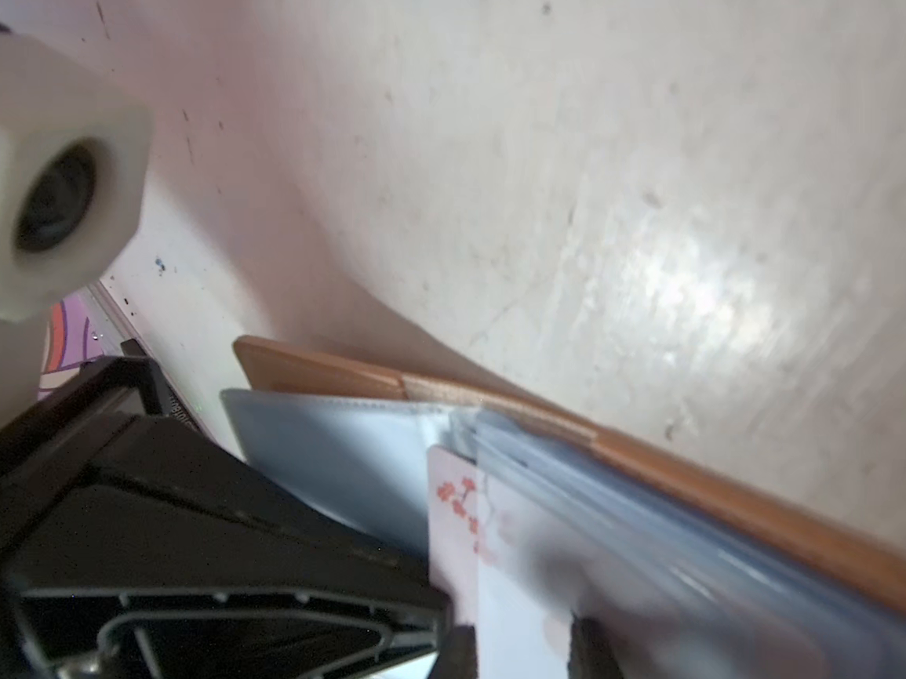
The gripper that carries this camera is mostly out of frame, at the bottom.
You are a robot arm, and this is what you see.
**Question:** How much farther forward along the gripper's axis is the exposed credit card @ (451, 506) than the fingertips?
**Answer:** 1.0 inches.

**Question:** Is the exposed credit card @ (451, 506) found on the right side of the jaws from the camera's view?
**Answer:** Nope.

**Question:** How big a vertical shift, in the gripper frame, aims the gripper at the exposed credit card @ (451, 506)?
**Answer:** Up: 0.4 inches.

